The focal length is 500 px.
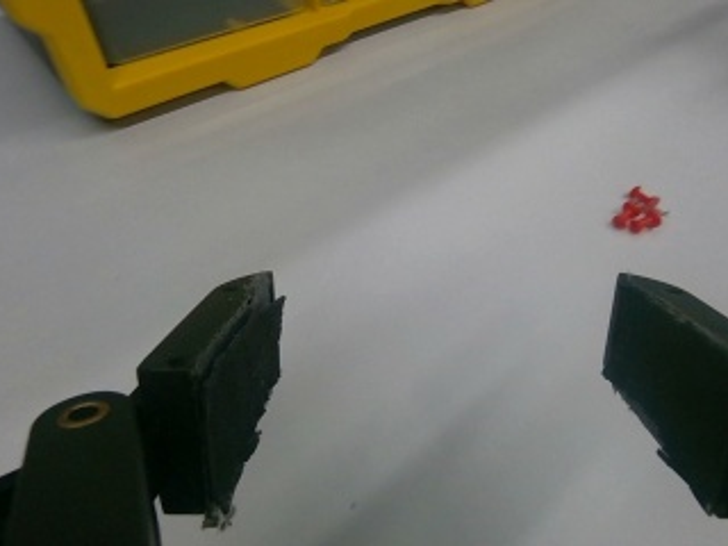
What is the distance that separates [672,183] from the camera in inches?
9.89

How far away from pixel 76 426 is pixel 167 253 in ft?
0.515

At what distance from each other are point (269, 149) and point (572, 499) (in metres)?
0.205

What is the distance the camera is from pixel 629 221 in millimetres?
231

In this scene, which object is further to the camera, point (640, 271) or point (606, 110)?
point (606, 110)

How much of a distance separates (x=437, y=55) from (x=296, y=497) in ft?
0.897

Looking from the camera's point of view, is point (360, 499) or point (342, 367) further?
point (342, 367)

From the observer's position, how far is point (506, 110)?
0.284 meters

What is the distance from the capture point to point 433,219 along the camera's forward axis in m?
0.230

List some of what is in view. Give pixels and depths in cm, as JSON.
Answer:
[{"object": "pins", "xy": [638, 212], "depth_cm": 23.3}]

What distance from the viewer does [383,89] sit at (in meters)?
0.290

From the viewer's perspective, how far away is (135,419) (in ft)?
0.218

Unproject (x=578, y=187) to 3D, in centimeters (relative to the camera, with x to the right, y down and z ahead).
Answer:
(11.1, -4.4, 24.6)

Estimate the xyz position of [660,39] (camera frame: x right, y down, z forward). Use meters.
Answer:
(0.218, -0.171, 0.345)

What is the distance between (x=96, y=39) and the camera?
0.225m

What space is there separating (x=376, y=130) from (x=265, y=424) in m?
0.166

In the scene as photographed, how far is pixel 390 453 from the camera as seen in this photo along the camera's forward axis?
16.4cm

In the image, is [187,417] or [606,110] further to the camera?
[606,110]
